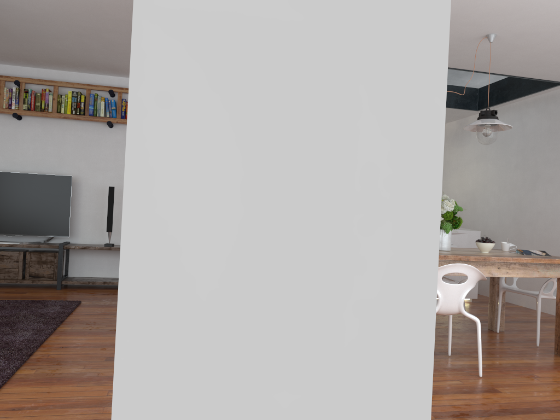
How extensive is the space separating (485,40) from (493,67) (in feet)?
2.57

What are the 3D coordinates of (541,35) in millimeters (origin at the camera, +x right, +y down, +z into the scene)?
(2114, -1410, 3926)

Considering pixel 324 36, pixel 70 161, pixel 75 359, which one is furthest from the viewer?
pixel 70 161

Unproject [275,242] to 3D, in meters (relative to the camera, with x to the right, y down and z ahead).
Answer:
(-0.01, 0.08, 1.17)

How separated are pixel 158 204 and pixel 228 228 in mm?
169

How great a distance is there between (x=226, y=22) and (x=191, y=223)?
0.48m

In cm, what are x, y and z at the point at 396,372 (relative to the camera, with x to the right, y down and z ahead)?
(30, 41, 124)

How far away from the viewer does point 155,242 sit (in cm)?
110

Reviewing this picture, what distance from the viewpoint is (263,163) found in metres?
1.16

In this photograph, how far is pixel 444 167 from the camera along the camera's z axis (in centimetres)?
761

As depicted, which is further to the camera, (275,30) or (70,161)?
(70,161)

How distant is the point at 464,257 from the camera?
11.0 ft

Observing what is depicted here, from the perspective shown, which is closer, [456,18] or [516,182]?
[456,18]

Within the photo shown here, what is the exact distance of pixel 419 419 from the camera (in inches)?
49.3

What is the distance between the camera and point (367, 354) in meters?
1.22

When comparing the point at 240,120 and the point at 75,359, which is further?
the point at 75,359

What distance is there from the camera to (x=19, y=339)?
3291 mm

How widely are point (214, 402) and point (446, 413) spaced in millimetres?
1742

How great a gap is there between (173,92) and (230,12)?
0.23 m

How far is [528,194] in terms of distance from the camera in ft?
19.0

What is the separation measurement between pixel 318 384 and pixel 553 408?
2040 millimetres

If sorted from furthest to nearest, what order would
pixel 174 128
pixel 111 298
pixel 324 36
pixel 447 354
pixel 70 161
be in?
pixel 70 161 > pixel 111 298 > pixel 447 354 > pixel 324 36 > pixel 174 128

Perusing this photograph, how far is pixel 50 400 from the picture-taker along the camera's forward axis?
236 cm
